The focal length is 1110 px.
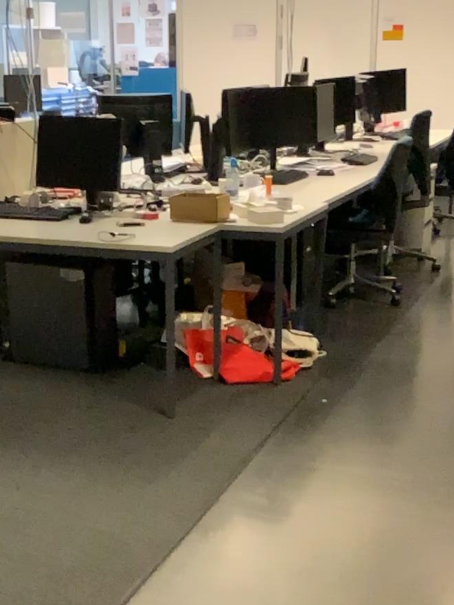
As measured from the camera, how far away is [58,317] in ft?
16.4

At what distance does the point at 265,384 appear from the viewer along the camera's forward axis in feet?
16.2

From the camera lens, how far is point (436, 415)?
4610 mm

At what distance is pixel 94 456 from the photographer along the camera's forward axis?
161 inches

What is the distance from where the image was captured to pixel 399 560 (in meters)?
3.30

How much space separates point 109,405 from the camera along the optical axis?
15.3 feet

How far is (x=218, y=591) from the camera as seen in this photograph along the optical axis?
3112 millimetres

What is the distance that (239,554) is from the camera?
132 inches
